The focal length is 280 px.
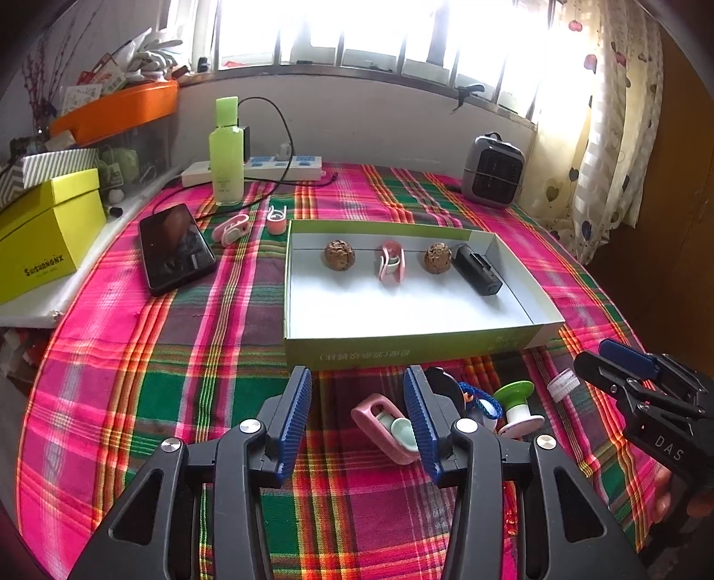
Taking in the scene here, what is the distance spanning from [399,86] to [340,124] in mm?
168

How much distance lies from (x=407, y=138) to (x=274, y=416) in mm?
671

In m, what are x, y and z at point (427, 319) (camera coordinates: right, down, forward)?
(0.061, 0.013, 0.229)

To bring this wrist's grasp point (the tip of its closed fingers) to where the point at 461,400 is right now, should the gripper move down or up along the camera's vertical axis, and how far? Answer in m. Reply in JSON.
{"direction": "down", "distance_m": 0.021}

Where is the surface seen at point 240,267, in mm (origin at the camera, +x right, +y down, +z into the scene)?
(-113, -35, 248)

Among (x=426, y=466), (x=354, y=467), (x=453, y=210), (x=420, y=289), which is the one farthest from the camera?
(x=453, y=210)

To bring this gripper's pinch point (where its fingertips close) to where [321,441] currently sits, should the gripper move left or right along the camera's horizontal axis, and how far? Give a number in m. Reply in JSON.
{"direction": "left", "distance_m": 0.021}

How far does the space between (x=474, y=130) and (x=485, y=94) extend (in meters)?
0.12

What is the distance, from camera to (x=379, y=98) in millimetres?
496

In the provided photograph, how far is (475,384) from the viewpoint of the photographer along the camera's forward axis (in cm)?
18.7

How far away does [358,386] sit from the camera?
17.9 cm

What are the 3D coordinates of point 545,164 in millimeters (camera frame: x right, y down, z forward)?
(537, -396, 571)

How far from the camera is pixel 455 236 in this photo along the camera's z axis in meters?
0.29

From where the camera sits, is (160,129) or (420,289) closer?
(420,289)

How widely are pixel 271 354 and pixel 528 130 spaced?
86.3 centimetres

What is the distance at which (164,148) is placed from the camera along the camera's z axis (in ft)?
1.39

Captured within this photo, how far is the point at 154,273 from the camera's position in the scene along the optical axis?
0.699 ft

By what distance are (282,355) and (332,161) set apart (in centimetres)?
54.5

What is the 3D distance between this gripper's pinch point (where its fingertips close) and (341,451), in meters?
0.06

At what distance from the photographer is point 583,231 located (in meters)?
0.49

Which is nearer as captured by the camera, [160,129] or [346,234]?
[346,234]

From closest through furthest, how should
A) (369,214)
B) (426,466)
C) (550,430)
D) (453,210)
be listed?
(426,466), (550,430), (369,214), (453,210)

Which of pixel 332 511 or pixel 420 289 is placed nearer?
pixel 332 511

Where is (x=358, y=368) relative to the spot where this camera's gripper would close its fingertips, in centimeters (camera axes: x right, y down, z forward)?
(0.1, 0.9, 5.3)

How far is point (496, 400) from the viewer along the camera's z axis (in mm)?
152

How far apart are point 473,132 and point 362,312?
642 mm

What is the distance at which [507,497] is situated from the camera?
125 millimetres
